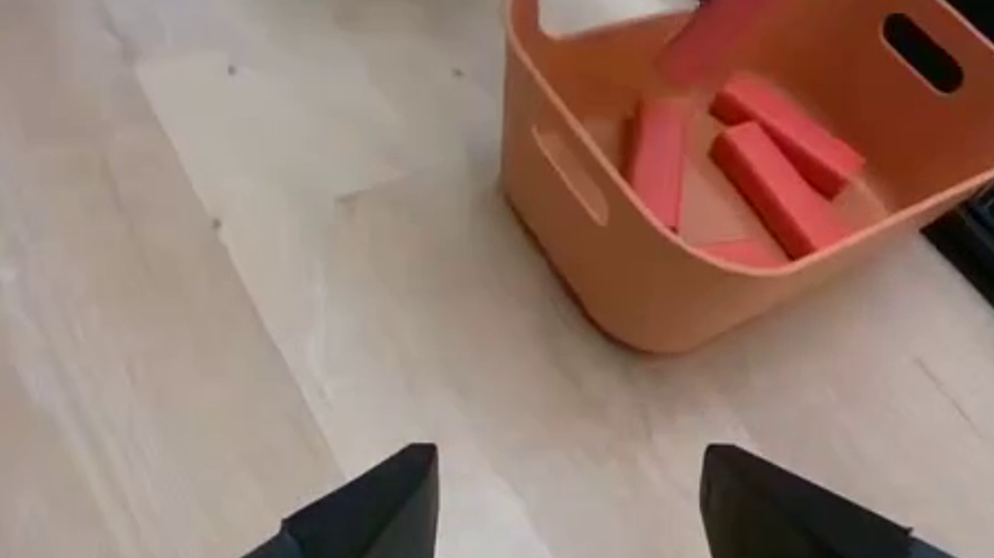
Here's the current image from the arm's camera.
Is nudging the red block at pixel x=793, y=209 to the right in the camera frame the way to close the gap between it and the gripper? no
Swinging the camera left or right: which one points it more at the red block at pixel x=793, y=209? right
